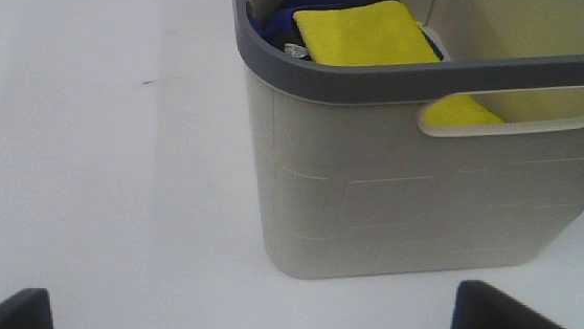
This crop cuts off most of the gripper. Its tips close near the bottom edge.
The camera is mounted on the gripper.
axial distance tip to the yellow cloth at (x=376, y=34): 15 inches.
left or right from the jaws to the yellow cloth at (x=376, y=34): Right.
